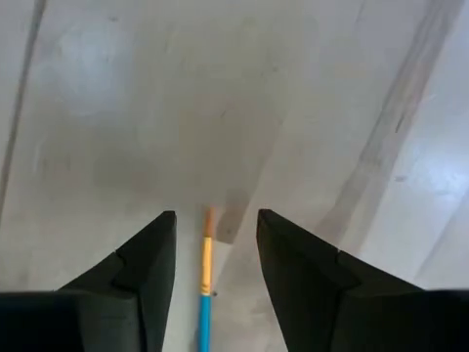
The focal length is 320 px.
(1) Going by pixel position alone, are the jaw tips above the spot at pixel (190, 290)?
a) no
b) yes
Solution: b) yes
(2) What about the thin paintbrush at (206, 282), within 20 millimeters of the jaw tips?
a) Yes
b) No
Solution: b) No
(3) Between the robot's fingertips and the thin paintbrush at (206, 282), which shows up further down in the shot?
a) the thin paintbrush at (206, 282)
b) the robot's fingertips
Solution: a) the thin paintbrush at (206, 282)
